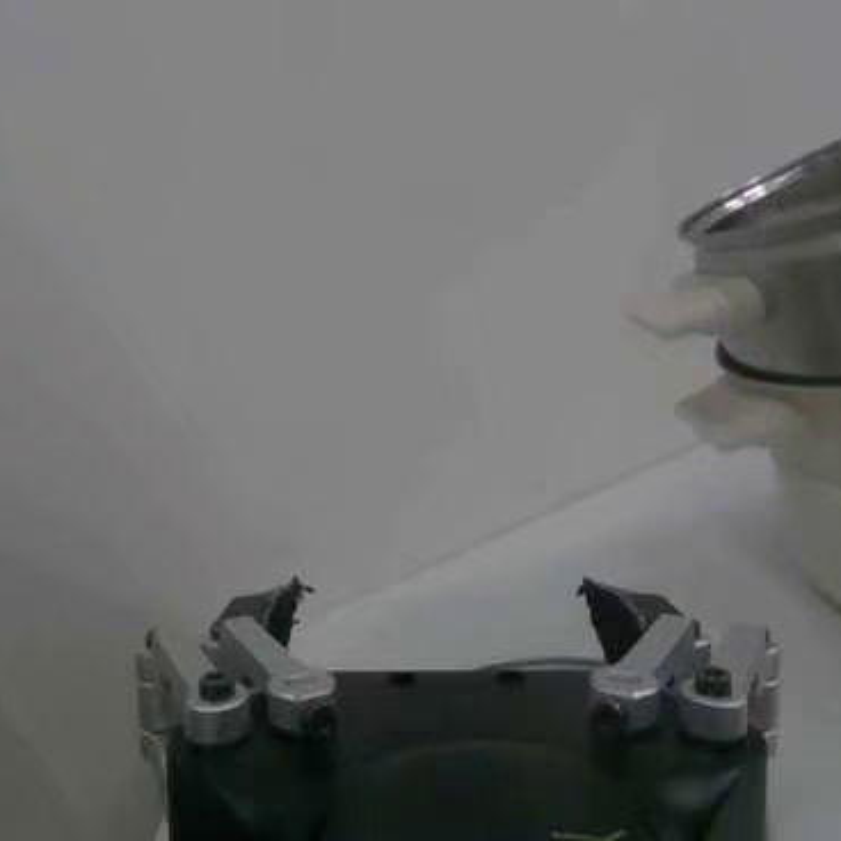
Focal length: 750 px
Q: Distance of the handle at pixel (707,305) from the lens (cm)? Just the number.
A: 33.6
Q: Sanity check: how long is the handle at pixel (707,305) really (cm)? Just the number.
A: 6.3
